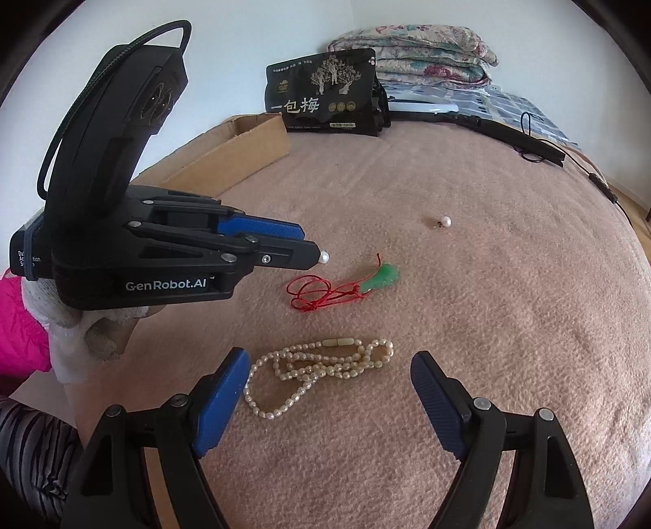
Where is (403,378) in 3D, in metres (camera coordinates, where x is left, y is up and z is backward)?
(-0.040, -0.051, -0.123)

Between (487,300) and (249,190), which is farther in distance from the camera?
(249,190)

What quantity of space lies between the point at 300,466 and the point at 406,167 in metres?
0.293

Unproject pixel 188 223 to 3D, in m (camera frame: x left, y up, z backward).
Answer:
(0.088, 0.038, -0.138)

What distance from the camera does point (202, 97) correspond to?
503mm

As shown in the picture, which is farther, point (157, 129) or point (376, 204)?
point (376, 204)

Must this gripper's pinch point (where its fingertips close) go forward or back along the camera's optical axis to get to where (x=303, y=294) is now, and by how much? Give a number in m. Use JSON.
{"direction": "forward", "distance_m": 0.040}

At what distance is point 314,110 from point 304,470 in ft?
1.552

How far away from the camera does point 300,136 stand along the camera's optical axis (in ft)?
1.272

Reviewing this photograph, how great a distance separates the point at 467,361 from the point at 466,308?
36mm

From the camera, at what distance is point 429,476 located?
87 millimetres

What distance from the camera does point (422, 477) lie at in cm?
8.8

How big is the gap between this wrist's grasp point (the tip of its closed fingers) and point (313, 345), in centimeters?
1.8

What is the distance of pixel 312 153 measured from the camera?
1.056 feet

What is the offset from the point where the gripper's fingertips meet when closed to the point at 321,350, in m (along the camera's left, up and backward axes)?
(0.004, -0.003, -0.013)

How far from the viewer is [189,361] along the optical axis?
5.92 inches

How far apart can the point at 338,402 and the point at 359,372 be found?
20 millimetres

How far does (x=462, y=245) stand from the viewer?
0.557 ft

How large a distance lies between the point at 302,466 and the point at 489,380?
0.359ft

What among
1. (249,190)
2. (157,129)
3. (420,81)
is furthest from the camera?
(420,81)

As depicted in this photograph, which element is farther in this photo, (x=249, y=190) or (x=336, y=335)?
(x=249, y=190)

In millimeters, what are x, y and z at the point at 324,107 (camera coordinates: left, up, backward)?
(5, 297, -349)

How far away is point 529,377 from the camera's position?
0.102 metres

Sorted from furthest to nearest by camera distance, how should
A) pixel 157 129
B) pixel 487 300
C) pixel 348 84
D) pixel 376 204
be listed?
pixel 348 84 > pixel 376 204 > pixel 487 300 > pixel 157 129

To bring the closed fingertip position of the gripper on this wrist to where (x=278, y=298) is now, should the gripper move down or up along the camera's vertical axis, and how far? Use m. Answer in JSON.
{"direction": "up", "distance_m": 0.026}

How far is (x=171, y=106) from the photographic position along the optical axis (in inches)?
3.84

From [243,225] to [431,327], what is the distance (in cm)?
13.0
